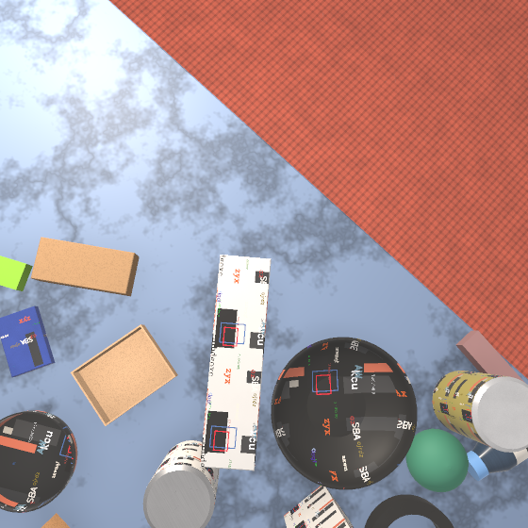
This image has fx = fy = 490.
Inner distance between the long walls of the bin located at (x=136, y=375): 6.9 cm
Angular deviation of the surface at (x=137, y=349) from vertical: 90 deg
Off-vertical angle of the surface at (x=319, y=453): 60 deg
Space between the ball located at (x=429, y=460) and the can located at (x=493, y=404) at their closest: 0.6 cm
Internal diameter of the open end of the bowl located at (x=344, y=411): 16.0 cm
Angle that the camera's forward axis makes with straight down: 9 deg
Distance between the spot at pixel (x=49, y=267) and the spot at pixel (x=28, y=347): 9.6 cm
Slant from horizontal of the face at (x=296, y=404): 26 deg
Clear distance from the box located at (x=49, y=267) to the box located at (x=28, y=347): 3.0 cm
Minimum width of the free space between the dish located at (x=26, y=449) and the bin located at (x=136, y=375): 3.8 cm
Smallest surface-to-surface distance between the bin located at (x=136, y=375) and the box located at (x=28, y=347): 2.7 cm
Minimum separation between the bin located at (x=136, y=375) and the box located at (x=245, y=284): 4.4 cm
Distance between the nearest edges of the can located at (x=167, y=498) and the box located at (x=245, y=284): 1.0 cm
